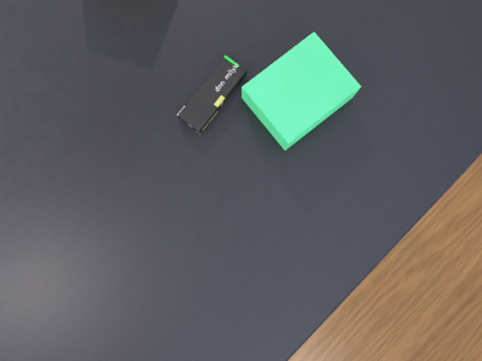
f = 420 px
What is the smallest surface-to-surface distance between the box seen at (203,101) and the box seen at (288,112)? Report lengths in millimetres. 10
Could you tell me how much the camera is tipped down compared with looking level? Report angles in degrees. 83
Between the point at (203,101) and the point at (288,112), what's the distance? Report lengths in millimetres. 83
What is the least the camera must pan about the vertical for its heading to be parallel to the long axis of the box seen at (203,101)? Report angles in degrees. 39
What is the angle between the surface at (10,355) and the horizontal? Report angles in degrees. 0
